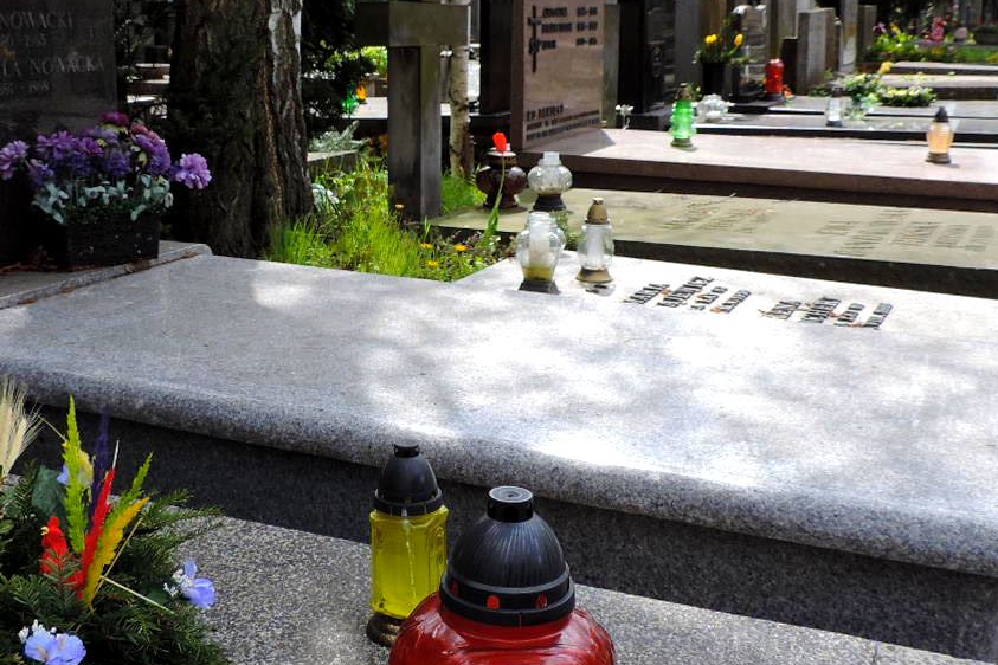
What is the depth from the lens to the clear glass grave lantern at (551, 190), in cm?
610.2
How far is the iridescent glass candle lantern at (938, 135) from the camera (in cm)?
855.5
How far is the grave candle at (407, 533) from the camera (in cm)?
213.5
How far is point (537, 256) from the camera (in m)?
5.254
